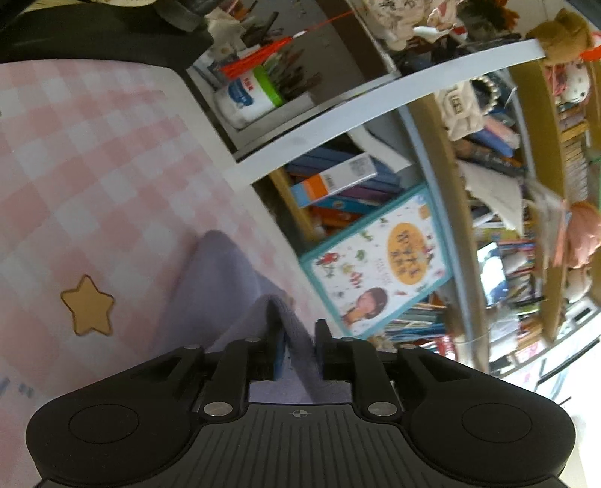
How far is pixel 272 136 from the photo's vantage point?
1.386ft

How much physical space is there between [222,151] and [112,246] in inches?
10.78

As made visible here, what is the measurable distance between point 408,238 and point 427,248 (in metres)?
0.058

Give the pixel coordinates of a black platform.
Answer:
[94, 38]

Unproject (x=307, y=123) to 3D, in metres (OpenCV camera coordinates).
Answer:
(0.008, -0.200, 0.381)

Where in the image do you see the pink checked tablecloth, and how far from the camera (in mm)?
[82, 157], 140 mm

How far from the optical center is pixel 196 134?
1.056 feet

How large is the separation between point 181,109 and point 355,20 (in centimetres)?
34.3

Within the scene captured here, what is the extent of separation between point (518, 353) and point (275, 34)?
1220 mm

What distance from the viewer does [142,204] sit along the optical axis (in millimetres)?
190

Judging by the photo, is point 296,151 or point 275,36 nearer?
point 296,151

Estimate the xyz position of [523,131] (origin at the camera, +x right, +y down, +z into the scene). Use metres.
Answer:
(0.517, -0.296, 0.449)

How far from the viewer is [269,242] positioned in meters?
0.407

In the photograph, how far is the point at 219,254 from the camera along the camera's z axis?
23.8 centimetres

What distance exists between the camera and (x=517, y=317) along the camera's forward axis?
571 millimetres

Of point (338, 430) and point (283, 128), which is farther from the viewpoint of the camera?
point (283, 128)

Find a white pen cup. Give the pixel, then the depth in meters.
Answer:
[247, 97], 0.409 meters

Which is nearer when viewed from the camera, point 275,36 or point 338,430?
point 338,430

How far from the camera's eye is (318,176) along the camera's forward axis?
1.505 feet

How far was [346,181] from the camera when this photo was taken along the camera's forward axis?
45.2 cm
